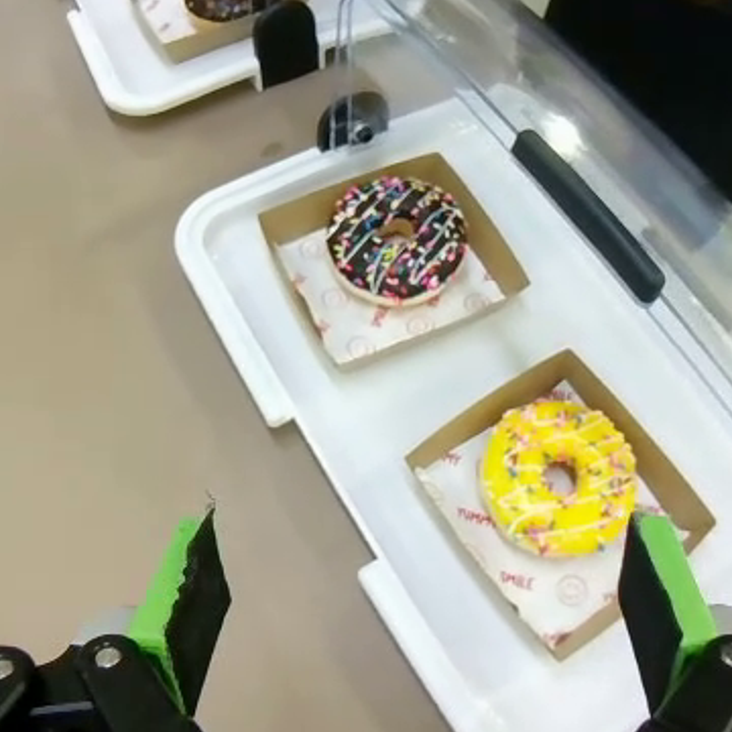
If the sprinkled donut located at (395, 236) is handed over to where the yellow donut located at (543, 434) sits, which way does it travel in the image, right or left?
right

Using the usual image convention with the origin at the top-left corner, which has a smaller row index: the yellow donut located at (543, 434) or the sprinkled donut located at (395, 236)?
the sprinkled donut

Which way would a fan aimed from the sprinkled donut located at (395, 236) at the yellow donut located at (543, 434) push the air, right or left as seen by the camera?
right

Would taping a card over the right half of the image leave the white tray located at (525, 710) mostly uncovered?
no

